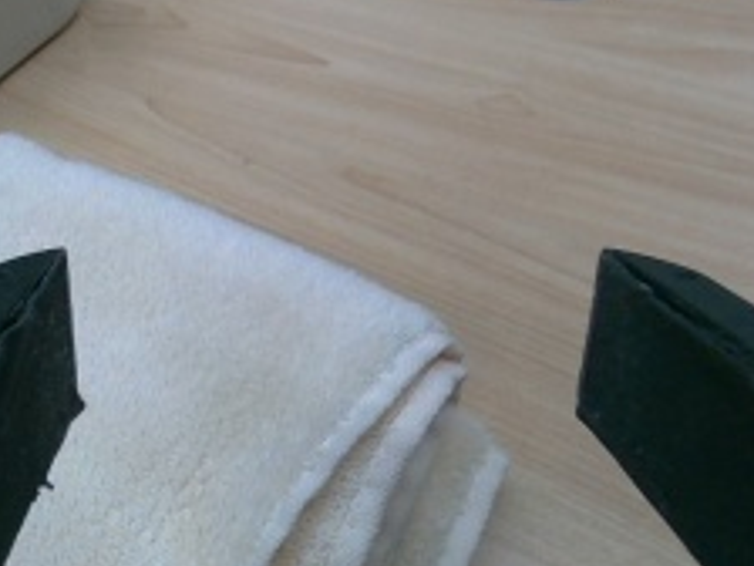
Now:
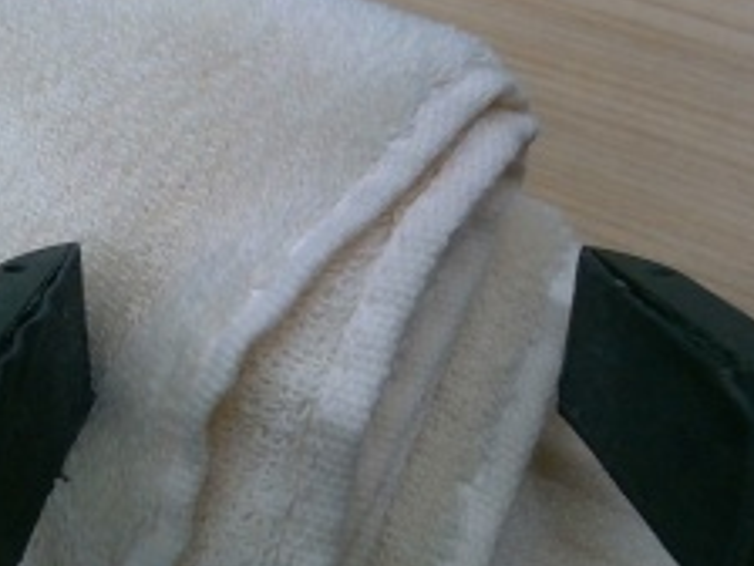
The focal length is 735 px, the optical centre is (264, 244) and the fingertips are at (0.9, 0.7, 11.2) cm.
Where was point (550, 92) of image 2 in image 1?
[486, 330]
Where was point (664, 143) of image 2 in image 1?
[561, 374]
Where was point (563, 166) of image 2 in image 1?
[492, 385]
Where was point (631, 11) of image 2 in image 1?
[543, 275]
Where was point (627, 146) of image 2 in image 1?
[537, 374]
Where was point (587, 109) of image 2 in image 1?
[510, 345]
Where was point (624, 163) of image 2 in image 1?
[534, 386]
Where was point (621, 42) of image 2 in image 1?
[535, 296]
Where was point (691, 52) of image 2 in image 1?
[582, 309]
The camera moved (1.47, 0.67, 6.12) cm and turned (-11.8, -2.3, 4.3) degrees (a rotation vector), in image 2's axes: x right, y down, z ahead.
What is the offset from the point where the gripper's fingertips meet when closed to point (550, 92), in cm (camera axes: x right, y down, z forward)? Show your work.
In image 1: (486, 330)
Lens distortion: small
Without the rotation = (486, 330) rotated by (11.8, 2.3, -4.3) degrees = (519, 160)
Parallax in y = 160 - 92 = 68 px
Pixels from centre = 160 - 244 = -84 px
Depth = (focal length × move down - pixels from centre × move ahead) / parallax = (735 × 0.67 - (-84) × 6.12) / 68 = (492.45 - (-514.08)) / 68 = 1006.53 / 68 = 14.8 cm
Right of the camera = (x - centre x) × depth / focal length = (550 - 264) × 14.8 / 735 = 5.8 cm
Down from the camera = (y - centre y) × depth / focal length = (92 - 244) × 14.8 / 735 = -3.1 cm
From the fingertips = (right, down, depth) - fingertips = (5.8, -3.1, 14.8) - (0.9, 0.7, 11.2) = (4.9, -3.8, 3.6) cm
Between the fingers? no
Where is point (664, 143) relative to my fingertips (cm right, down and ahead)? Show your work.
In image 1: (561, 374)
Lens distortion: small
Without the rotation = (561, 374) rotated by (11.8, 2.3, -4.3) degrees = (595, 199)
Parallax in x = 595 - 664 = -69 px
Pixels from centre = 595 - 264 = 331 px
Depth = (focal length × move right - pixels from centre × move ahead) / parallax = (735 × 1.47 - 331 × 6.12) / (-69) = (1080.45 - 2025.72) / (-69) = -945.27 / (-69) = 13.7 cm
Right of the camera = (x - centre x) × depth / focal length = (664 - 264) × 13.7 / 735 = 7.5 cm
Down from the camera = (y - centre y) × depth / focal length = (143 - 244) × 13.7 / 735 = -1.9 cm
From the fingertips = (right, down, depth) - fingertips = (7.5, -1.9, 13.7) - (0.9, 0.7, 11.2) = (6.6, -2.6, 2.5) cm
Between the fingers? no
